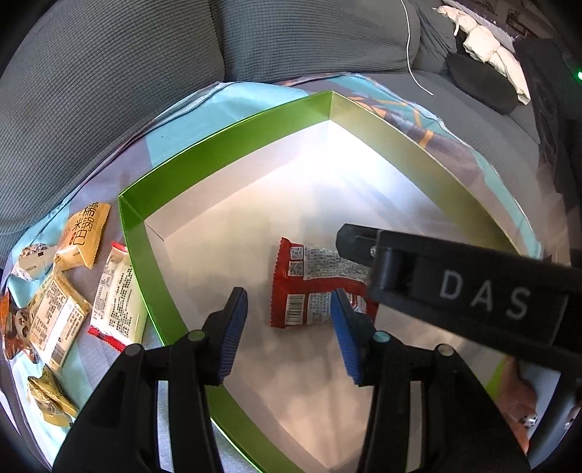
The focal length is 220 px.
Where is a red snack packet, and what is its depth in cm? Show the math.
Pixel: (308, 273)
Edges: (323, 322), (328, 249)
Size in the image = sqrt((328 - 323)**2 + (322 - 249)**2) = 73 px
Real size ~ 5.1 cm
Depth = focal length * real size / size in the image = 220 * 5.1 / 73 = 15.4 cm
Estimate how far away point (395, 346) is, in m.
0.068
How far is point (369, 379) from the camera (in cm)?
6.3
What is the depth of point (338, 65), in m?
0.373
